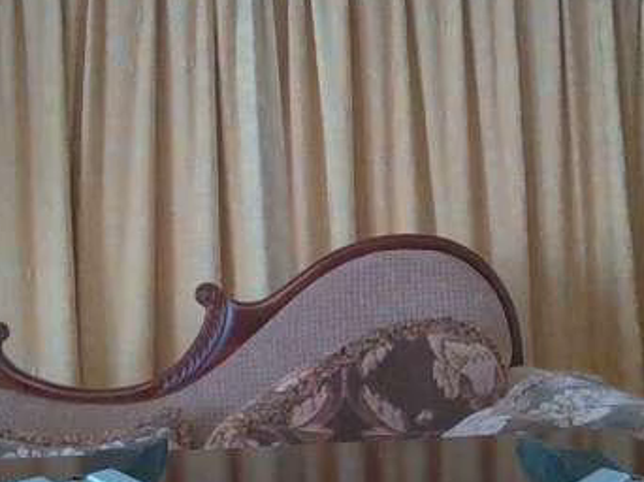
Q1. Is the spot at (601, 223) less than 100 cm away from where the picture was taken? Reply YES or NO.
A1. NO.

